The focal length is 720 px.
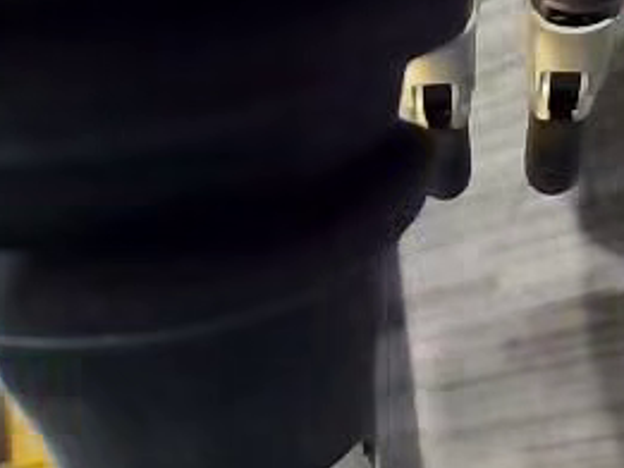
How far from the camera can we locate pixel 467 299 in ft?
2.181

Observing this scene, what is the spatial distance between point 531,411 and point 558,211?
18.4 cm

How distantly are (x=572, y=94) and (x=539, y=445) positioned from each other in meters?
0.494

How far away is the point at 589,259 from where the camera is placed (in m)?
0.616

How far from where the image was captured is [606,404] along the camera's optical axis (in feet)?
1.872

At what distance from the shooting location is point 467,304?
663 mm

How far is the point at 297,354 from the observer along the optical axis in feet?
0.221

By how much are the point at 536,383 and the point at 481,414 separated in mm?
58

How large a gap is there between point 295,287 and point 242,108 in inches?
0.61

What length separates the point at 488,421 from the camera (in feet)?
2.032

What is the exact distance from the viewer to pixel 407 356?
680 millimetres

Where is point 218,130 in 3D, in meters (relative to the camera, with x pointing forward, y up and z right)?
(0.057, 0.007, -0.006)

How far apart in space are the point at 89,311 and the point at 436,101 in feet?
0.340

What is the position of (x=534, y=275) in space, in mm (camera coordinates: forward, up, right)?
(638, -35, 200)

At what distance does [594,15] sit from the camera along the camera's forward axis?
139mm

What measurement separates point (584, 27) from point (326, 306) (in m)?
0.101

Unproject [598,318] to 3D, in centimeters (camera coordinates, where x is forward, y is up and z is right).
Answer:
(59.5, -7.0, 24.6)

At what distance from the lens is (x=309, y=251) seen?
0.063 metres
